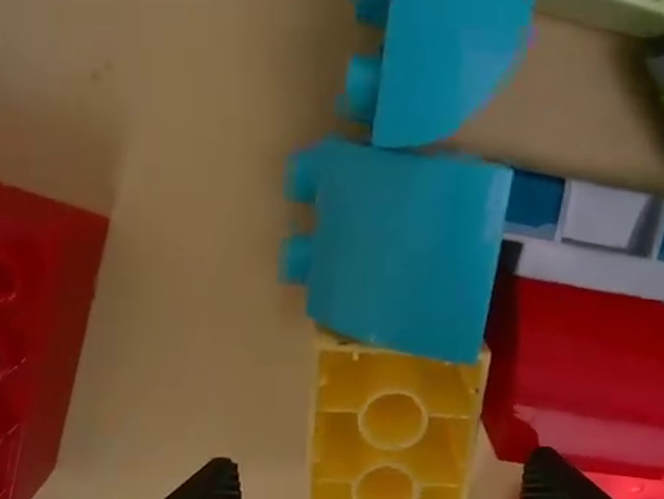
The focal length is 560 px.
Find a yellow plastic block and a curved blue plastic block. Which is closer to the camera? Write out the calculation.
Yellow plastic block: at (389, 471), depth ≈ 11.6 cm
Curved blue plastic block: at (402, 248), depth ≈ 9.1 cm
Depths: 9.1 < 11.6
Closer: curved blue plastic block
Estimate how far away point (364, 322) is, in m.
0.096
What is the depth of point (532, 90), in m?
0.113
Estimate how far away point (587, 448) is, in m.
0.105
